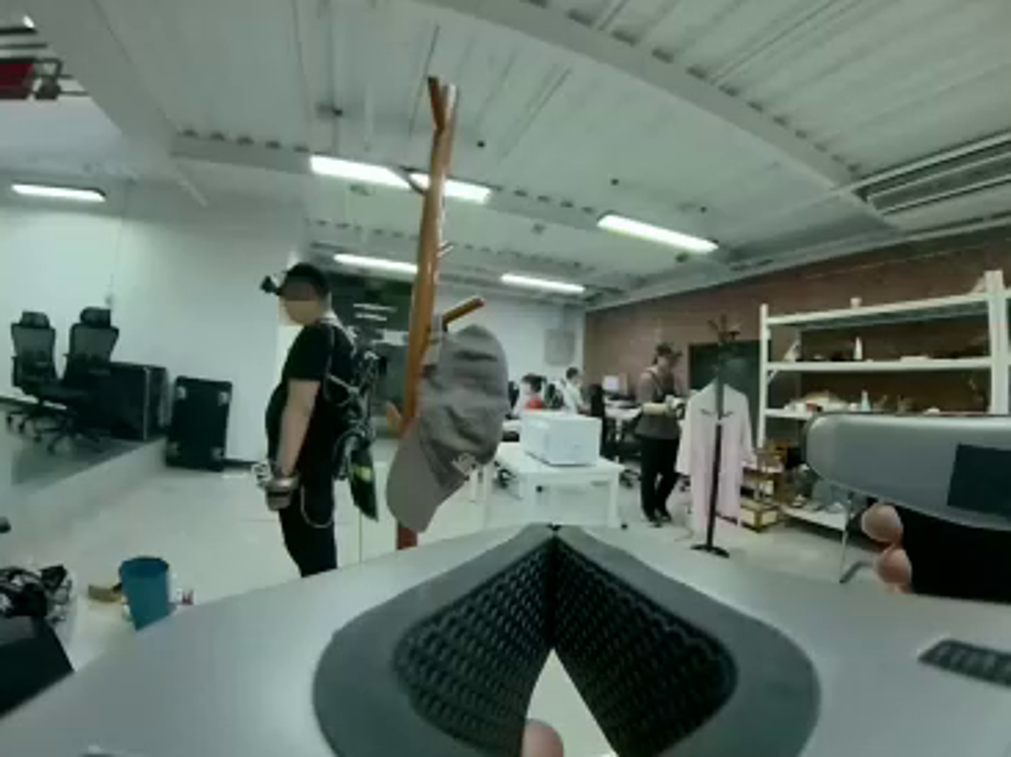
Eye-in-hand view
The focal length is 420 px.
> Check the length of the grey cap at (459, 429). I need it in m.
0.283
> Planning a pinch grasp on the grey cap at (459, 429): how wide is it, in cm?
10.7
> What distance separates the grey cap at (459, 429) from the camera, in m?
0.507
